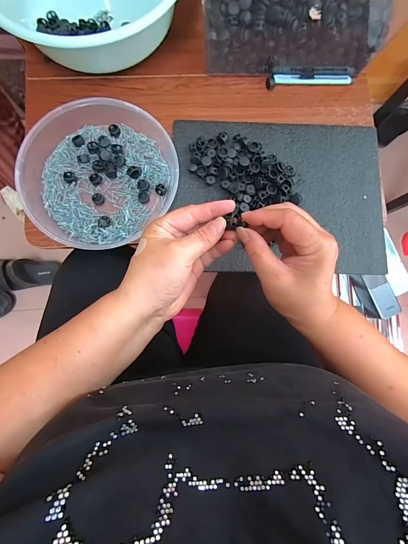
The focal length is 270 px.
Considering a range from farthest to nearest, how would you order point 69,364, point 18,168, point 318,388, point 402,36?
point 402,36
point 18,168
point 69,364
point 318,388

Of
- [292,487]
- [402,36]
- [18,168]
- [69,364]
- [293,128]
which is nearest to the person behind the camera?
[292,487]

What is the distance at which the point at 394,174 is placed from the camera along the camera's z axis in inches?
42.13

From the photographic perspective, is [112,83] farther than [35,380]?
Yes

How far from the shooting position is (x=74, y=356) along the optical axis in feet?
0.76

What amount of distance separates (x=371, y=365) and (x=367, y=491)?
0.13 meters

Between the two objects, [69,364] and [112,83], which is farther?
[112,83]

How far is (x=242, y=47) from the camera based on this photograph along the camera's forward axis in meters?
0.43

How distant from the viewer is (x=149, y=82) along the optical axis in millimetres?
483

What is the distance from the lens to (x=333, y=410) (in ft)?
0.57

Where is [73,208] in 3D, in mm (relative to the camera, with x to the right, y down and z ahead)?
(-201, -97, 421)

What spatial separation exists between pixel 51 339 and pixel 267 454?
7.68 inches

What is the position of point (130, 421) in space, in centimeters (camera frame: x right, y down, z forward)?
(-4.4, 9.0, 16.4)

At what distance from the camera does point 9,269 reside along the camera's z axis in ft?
2.76

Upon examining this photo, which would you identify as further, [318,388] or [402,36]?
[402,36]

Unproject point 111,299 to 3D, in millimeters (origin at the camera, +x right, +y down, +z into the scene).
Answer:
(-82, 24, 241)

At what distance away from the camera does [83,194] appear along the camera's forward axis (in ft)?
1.41

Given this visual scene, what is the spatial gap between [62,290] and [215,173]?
31.1cm

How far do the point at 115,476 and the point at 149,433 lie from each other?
2.7 centimetres

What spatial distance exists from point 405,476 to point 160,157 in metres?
0.45

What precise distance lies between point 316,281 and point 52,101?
0.53 m

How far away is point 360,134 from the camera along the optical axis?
0.46 metres

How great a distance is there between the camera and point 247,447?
0.17 meters
